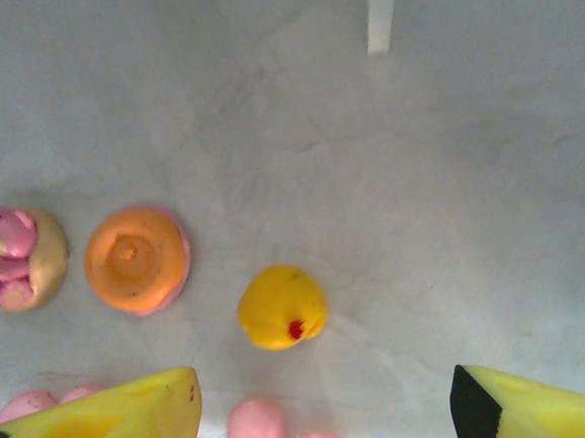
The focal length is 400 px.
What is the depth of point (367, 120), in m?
0.227
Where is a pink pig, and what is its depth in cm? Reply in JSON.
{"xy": [257, 437], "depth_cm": 19.9}
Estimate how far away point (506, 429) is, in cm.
6.8
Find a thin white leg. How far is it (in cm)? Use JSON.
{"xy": [381, 23], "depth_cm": 21.8}
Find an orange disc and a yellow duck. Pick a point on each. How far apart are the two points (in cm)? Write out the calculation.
Orange disc: pixel (138, 250), depth: about 21.9 cm
Yellow duck: pixel (281, 305), depth: about 17.2 cm
Difference in the image plane: about 8.7 cm
Depth difference = 21.9 - 17.2 = 4.7 cm
Distance = sqrt(difference in the image plane^2 + depth difference^2) = sqrt(8.7^2 + 4.7^2) = 9.9 cm
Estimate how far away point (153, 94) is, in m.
0.243
